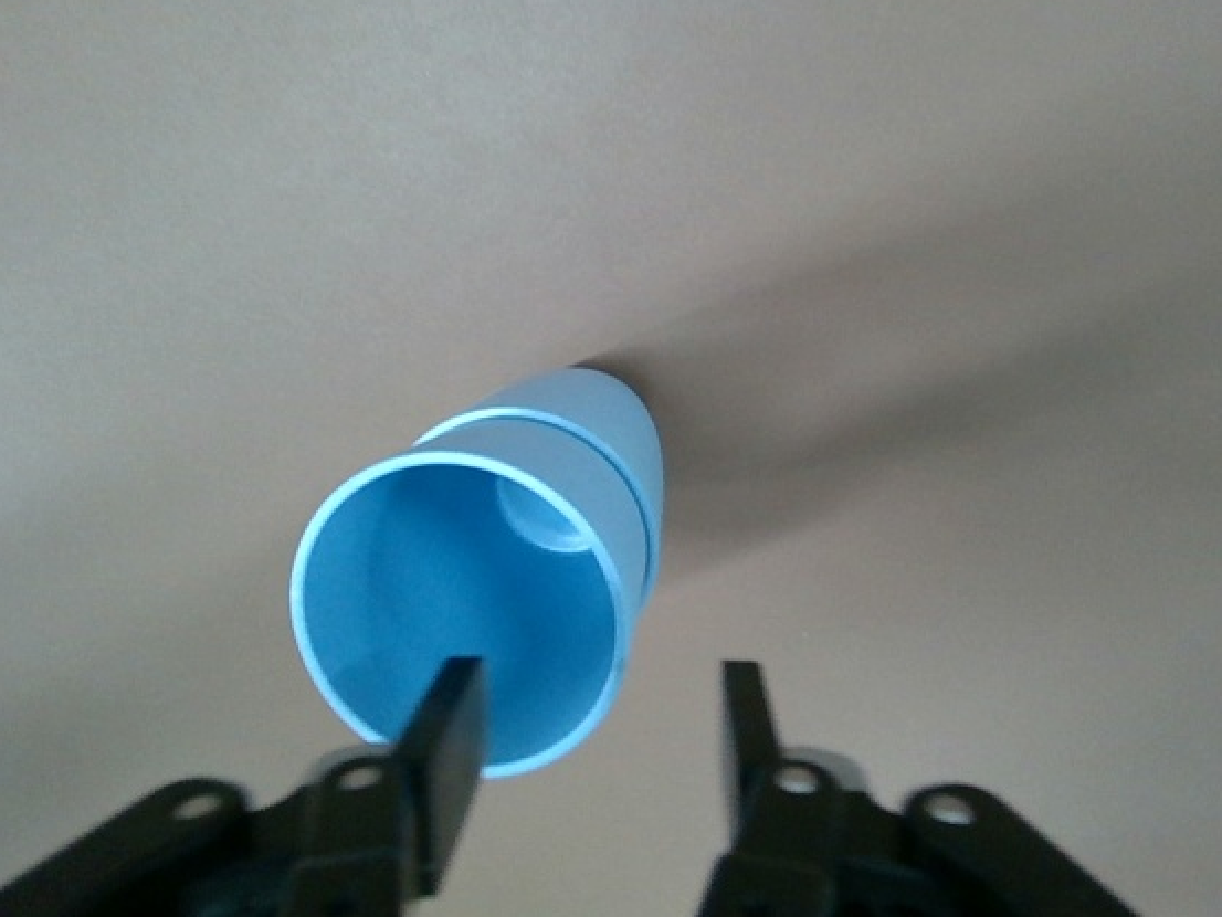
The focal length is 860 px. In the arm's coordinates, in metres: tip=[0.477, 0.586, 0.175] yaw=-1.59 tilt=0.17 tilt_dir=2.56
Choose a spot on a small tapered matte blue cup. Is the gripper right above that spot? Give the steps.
Small tapered matte blue cup: pixel (498, 544)
Spot straight below the gripper: (629, 617)
Offset right in the image ≈ -0.059 m
Offset up in the image ≈ -0.026 m (as if seen from straight overhead; perspective puts the point's pixel above the landing spot)
Image right, in the arm's axes = (cos(yaw), sin(yaw)) = (cos(-1.59), sin(-1.59)) = (-0.019, -1.000)
Image up, in the arm's axes = (-sin(yaw), cos(yaw)) = (1.000, -0.019)
Move = offset right × image right + offset up × image up = -0.059 × (-0.019, -1.000) + (-0.026) × (1.000, -0.019) = (-0.025, 0.059) m
Target = tip + move = (0.477, 0.586) + (-0.025, 0.059) = (0.452, 0.645) m
Distance to move = √((-0.025)² + 0.059²) = 0.064 m
Lined up (within 0.02 m)? 0.064 ≥ 0.02, so no
